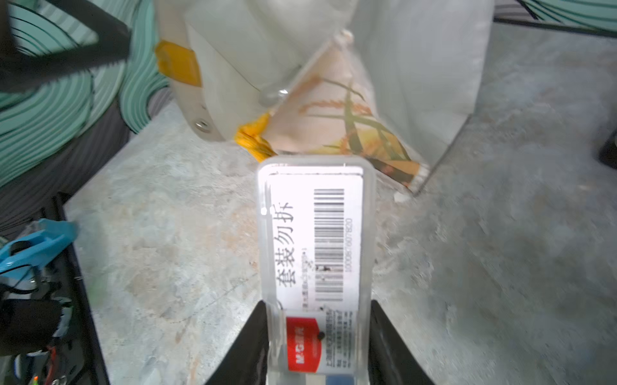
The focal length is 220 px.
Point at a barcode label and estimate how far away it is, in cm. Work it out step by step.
Position in the image: (328, 198)
Opposite edges: (329, 189), (329, 301)
Size in pixels = 301 - 189 = 112 px
Actual size: about 4.2 cm
Distance from the camera = focal length * actual size / size in pixels = 220 * 4.2 / 112 = 8.2 cm
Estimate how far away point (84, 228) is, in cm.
40.0
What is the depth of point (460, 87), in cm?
23.0
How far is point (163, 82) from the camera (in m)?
0.55
